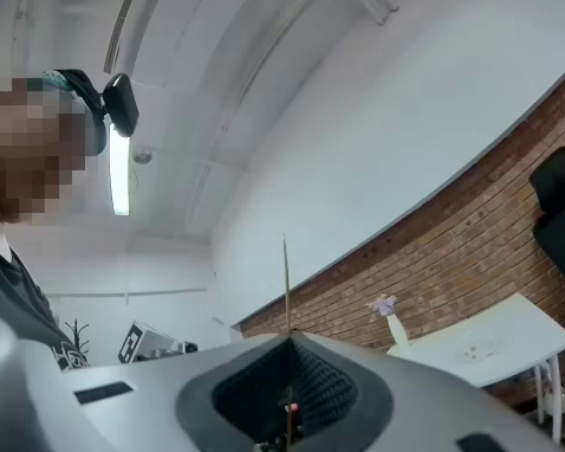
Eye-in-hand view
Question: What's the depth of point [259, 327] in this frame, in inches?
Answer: 80.8 inches.

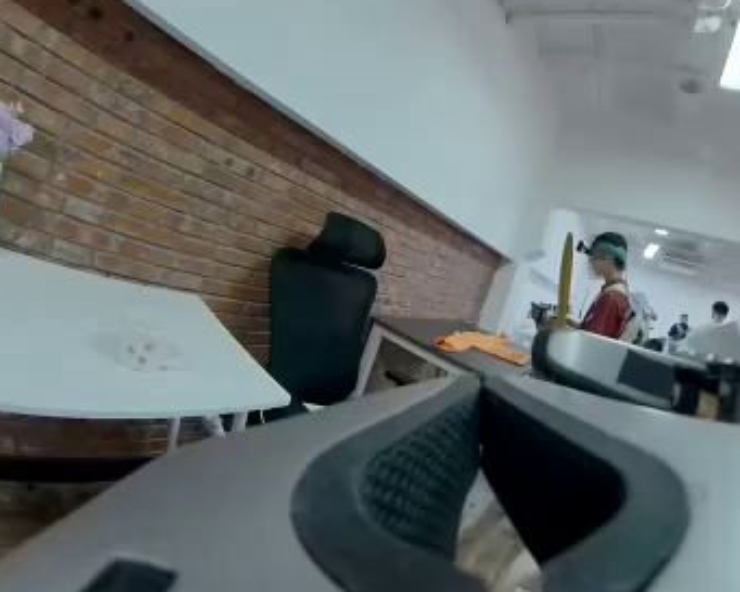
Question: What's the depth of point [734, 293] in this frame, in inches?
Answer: 97.3 inches.

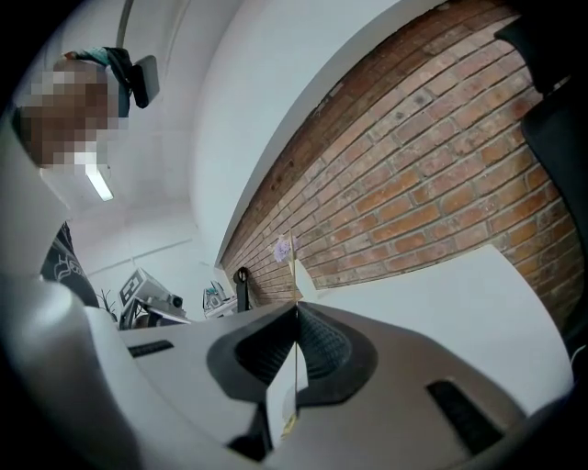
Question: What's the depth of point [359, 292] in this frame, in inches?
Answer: 19.2 inches.

